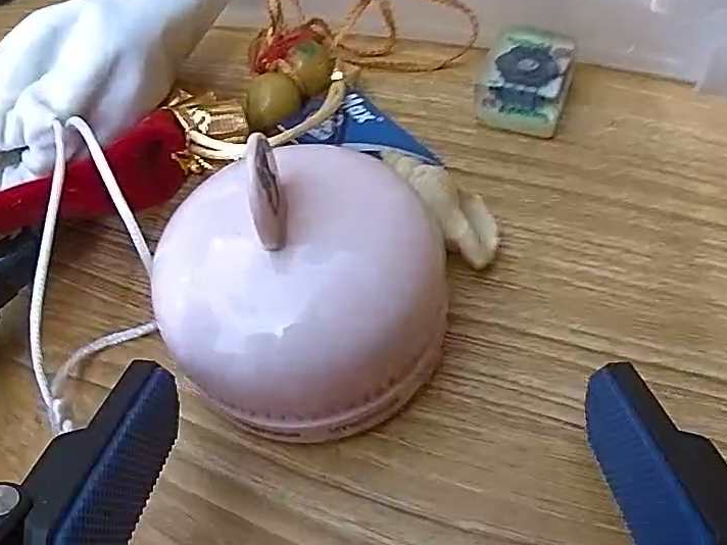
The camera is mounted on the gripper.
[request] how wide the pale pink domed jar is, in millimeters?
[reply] 58 mm
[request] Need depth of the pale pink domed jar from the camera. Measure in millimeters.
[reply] 106 mm
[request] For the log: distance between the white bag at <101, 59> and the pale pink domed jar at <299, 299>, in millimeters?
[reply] 94 mm
